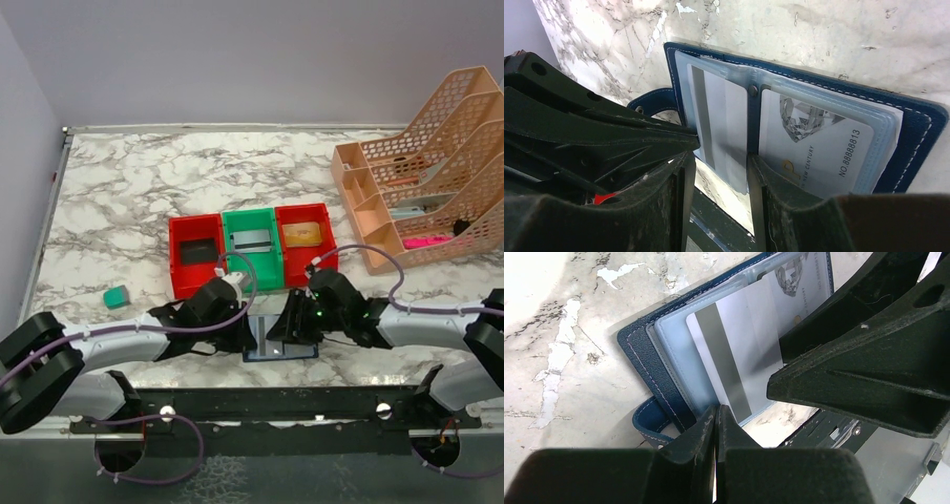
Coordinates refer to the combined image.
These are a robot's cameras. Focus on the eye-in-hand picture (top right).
Input: For alignment with the card holder at (914, 136), would you move the gripper left or right? Answer in JSON.
Output: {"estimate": "right"}
Input: Find the distance between the card holder at (914, 136) and the camera. Use cm. Answer in JSON.
Output: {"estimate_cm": 8.1}
